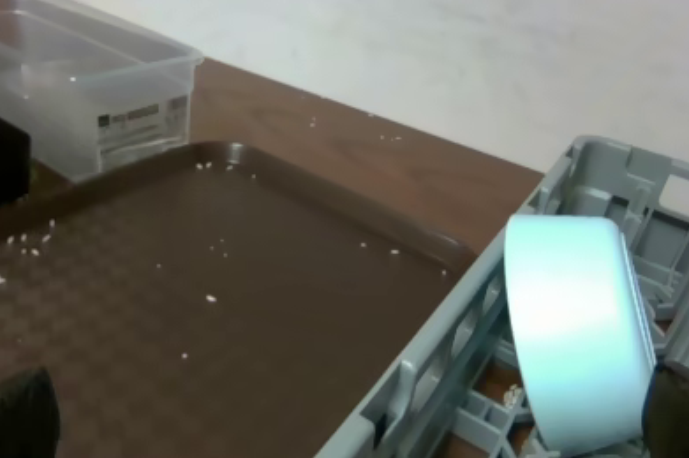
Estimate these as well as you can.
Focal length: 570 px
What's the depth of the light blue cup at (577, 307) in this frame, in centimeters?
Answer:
About 23.0 centimeters.
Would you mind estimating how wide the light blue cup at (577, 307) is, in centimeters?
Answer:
Approximately 5.4 centimeters.
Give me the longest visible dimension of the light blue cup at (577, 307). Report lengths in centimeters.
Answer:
close to 9.9 centimeters
